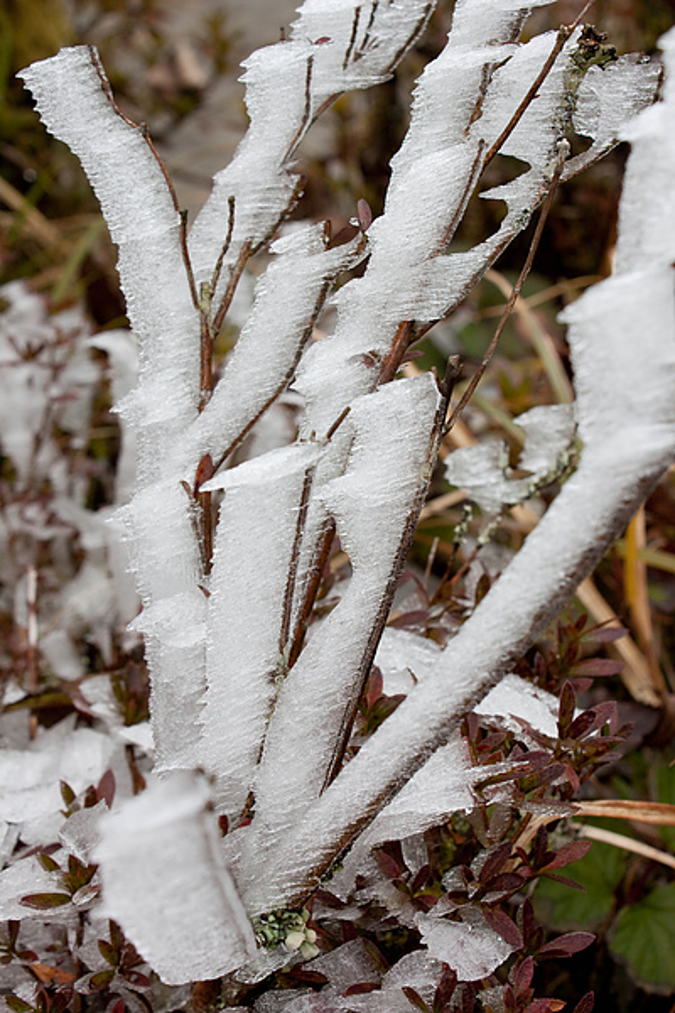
**At what distance from the camera does the thin bare twig located at (390, 581) appear? Roughly is fine.**
Somewhere near 0.46 m.

**Need to know how long the ice-encrusted stick located at (356, 613) is before moving on. Roughly is fine.**
Estimated 0.18 m.

